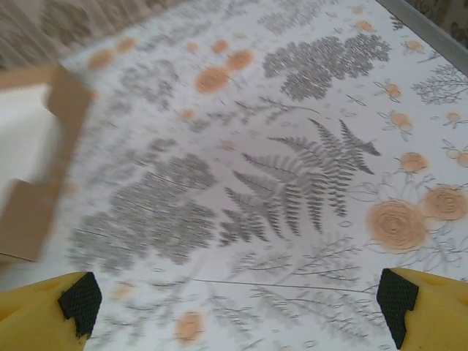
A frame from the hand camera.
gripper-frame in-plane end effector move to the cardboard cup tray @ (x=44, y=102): 19.5 centimeters to the left, 1.7 centimeters up
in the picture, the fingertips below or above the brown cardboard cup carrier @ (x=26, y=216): below
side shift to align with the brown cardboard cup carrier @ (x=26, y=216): 19.1 centimeters to the left
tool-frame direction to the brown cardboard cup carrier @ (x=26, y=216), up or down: down
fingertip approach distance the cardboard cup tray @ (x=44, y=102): 22.6 centimeters
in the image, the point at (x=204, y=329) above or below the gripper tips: below
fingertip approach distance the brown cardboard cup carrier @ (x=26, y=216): 14.9 centimeters
